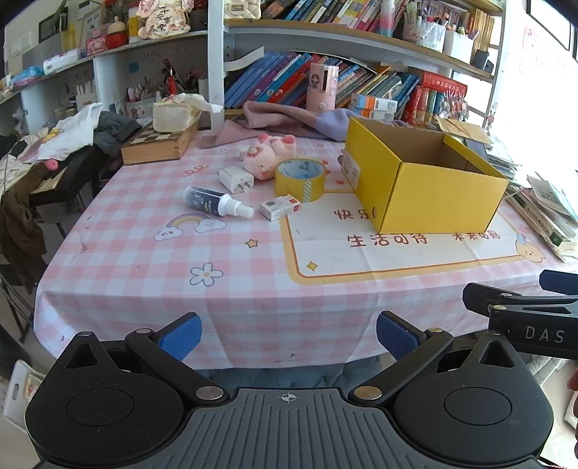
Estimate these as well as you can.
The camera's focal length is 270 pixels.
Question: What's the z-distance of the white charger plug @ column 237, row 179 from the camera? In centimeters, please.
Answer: 43.3

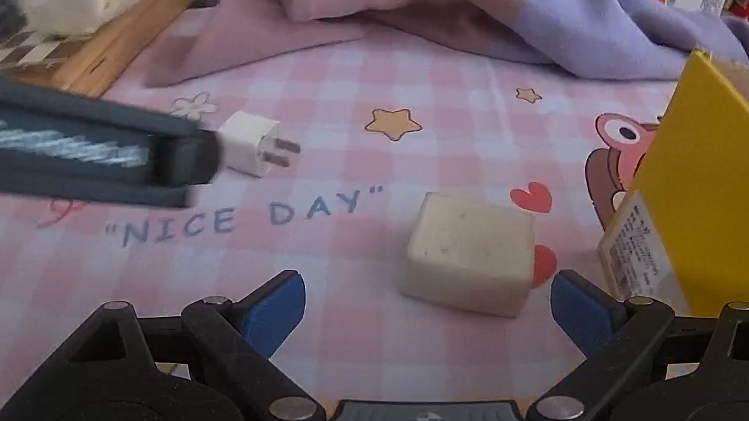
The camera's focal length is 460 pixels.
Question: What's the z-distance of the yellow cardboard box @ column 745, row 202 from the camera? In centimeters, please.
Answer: 11.9

